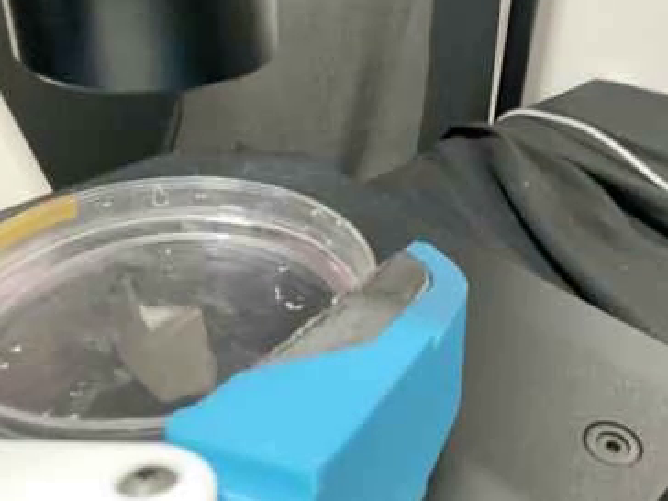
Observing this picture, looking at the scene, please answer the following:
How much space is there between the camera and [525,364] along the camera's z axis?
0.638 ft

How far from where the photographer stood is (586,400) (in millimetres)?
186

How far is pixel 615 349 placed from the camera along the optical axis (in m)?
0.199

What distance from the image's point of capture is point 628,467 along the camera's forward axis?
17.1 centimetres

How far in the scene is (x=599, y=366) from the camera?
0.638ft
